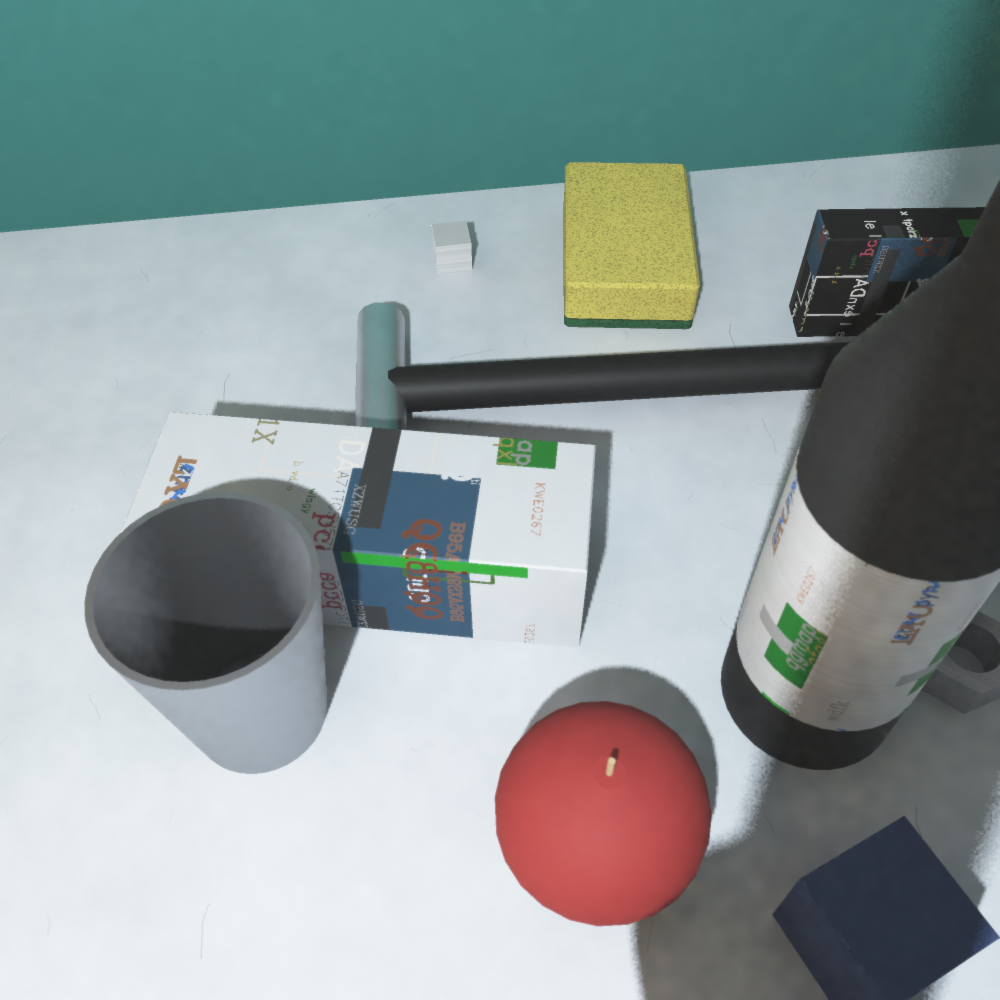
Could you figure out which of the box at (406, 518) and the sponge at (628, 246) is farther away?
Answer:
The sponge
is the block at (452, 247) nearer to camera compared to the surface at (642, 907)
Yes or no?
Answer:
No
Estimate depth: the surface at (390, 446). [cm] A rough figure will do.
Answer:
45 centimeters
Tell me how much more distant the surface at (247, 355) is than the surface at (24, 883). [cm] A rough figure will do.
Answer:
18 centimeters
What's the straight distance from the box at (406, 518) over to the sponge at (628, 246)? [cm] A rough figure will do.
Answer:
25 centimeters
